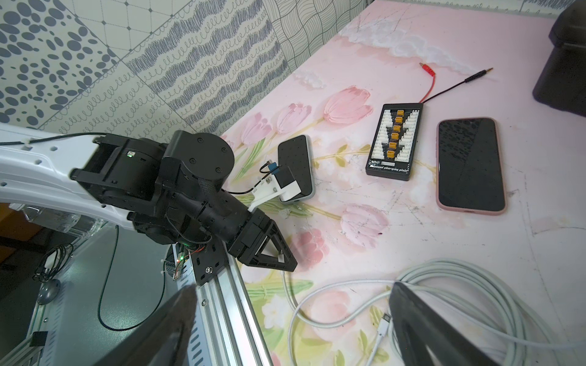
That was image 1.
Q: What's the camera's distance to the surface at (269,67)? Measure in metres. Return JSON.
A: {"answer_m": 0.647}
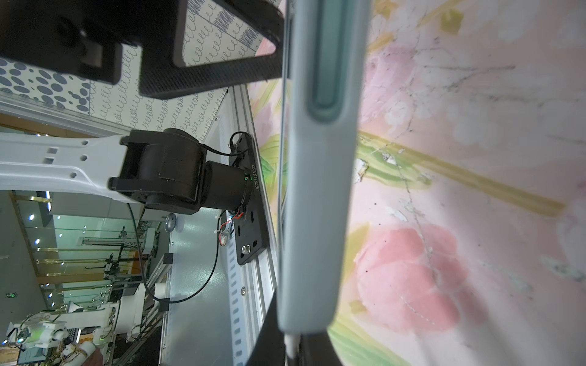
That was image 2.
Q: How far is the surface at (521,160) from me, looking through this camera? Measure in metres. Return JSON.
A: {"answer_m": 0.100}
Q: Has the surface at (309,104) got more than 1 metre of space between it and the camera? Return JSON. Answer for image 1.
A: {"answer": false}
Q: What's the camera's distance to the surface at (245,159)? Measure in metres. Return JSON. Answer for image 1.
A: {"answer_m": 0.526}
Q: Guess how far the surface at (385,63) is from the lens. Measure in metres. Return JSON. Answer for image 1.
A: {"answer_m": 0.488}
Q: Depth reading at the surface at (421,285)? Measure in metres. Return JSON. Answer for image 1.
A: {"answer_m": 0.263}
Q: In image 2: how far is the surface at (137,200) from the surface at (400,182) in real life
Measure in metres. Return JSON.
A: {"answer_m": 0.272}
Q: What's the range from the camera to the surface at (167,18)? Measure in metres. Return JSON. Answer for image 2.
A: {"answer_m": 0.091}
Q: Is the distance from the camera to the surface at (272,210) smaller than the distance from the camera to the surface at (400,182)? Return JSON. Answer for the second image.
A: {"answer": false}
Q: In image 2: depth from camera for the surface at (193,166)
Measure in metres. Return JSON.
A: {"answer_m": 0.251}
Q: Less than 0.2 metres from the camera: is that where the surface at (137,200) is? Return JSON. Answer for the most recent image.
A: {"answer": false}
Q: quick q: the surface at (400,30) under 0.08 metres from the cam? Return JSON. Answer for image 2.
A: {"answer": false}
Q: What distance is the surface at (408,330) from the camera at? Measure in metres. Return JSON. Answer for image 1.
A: {"answer_m": 0.082}
